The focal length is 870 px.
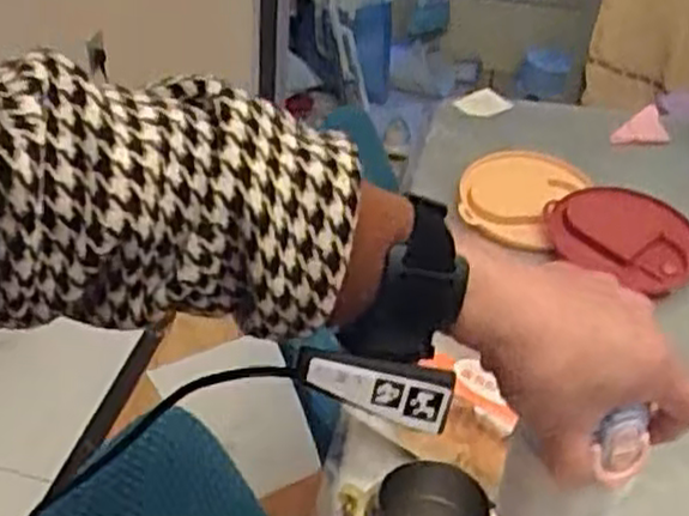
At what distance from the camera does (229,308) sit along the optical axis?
1.203ft

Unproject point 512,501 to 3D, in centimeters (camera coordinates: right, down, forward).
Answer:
(8.8, 12.9, 46.9)

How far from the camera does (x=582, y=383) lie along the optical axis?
1.294 feet

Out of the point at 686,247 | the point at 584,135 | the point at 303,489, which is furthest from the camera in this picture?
the point at 584,135

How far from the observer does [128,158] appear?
12.33 inches

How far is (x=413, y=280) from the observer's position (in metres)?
0.362

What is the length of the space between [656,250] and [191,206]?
27.26 inches

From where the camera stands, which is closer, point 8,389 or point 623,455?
point 623,455

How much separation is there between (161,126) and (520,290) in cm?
16.9

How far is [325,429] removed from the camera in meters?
0.754

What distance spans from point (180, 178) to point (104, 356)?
1.295m

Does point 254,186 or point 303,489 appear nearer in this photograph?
point 254,186

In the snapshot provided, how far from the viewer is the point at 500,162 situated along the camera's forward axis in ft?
3.433

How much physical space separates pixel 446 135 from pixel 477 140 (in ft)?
0.164

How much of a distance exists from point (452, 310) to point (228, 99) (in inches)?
5.09

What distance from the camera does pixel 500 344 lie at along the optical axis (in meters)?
0.384

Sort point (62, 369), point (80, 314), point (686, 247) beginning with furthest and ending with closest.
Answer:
point (62, 369)
point (686, 247)
point (80, 314)

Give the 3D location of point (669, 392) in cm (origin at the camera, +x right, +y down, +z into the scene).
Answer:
(14.7, 6.1, 40.8)

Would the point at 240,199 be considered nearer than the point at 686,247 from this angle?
Yes

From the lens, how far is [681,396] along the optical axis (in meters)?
0.412

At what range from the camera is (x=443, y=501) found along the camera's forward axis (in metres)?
0.454

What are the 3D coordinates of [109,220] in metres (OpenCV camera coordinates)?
(-0.085, -0.013, 0.310)

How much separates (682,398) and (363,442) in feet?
1.130
